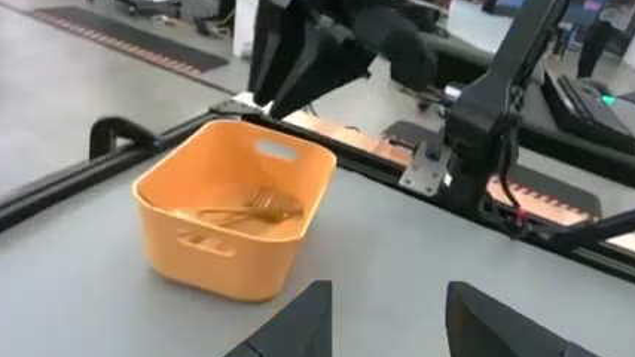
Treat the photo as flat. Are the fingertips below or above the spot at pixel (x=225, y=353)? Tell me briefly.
The fingertips appear above the spot at pixel (x=225, y=353) in the photo.
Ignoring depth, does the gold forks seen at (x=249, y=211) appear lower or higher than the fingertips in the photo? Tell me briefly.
The gold forks seen at (x=249, y=211) is higher in the photo.
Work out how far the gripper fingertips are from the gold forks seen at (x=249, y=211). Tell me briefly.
approx 425 millimeters
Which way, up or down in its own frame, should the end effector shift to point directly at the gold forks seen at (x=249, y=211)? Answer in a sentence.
It's down in the gripper's frame.
